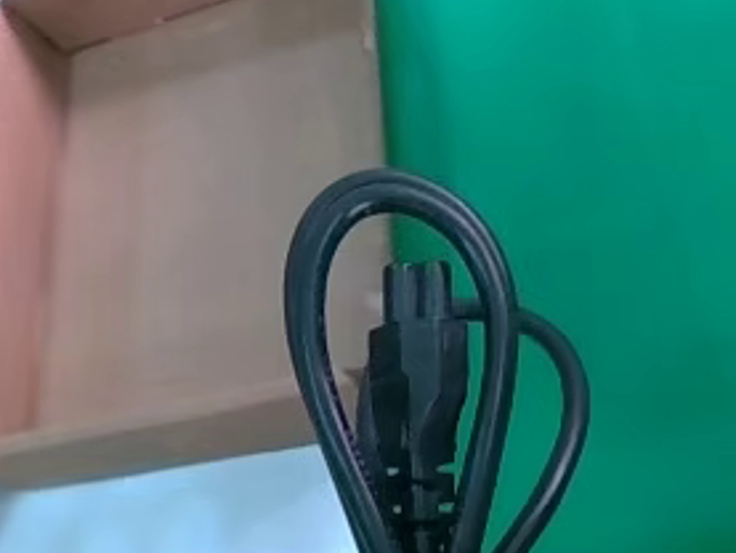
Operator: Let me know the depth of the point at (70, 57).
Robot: About 51.6 centimetres
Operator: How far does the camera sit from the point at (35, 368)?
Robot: About 44.3 centimetres
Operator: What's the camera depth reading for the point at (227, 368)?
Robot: About 41.6 centimetres
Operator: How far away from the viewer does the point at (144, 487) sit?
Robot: About 41.3 centimetres
